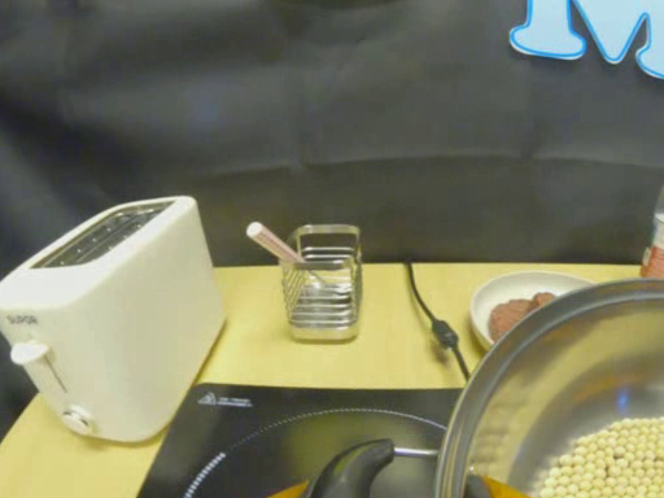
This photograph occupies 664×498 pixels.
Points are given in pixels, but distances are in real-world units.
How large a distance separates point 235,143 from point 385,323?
1.107 feet

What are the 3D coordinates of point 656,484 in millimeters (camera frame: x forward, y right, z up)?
(138, 176, -141)

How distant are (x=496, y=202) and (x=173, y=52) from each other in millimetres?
525

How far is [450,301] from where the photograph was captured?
1.629ft

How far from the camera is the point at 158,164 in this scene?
1.821ft

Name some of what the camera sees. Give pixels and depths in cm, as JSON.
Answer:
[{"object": "induction cooktop", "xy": [243, 441], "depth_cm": 24.2}]

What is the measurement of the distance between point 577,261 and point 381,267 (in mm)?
325

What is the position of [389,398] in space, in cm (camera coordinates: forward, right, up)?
(27.1, 3.9, -11.9)

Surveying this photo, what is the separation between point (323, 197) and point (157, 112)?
28.2 centimetres

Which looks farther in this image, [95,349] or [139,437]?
[139,437]

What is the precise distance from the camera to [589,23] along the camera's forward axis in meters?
0.44

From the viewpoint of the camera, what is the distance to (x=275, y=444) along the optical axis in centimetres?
23.8

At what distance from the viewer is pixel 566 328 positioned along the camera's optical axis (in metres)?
0.19

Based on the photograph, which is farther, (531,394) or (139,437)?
(139,437)

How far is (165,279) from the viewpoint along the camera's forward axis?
356 mm

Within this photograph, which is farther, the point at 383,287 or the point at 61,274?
the point at 383,287

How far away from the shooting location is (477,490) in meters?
0.11

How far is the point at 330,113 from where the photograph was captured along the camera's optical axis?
0.53 meters
